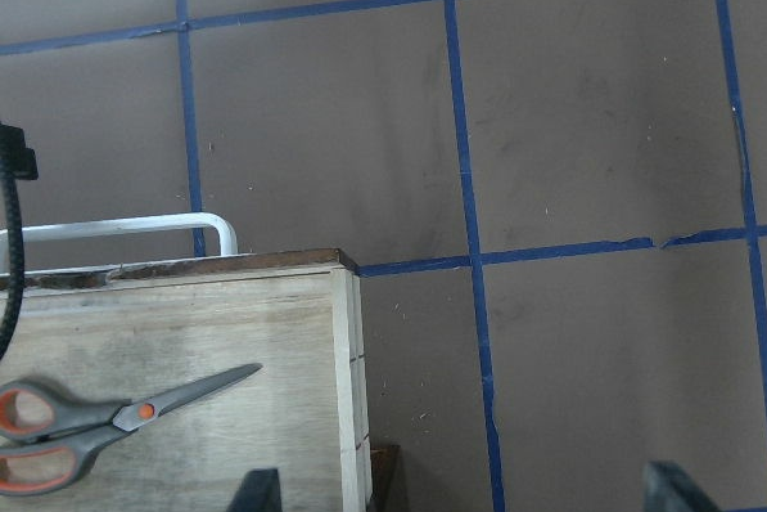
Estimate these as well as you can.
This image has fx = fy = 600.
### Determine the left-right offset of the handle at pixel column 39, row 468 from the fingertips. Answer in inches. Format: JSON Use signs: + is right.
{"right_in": -10.7}

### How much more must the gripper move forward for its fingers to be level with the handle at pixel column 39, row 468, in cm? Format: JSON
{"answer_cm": 23.5}

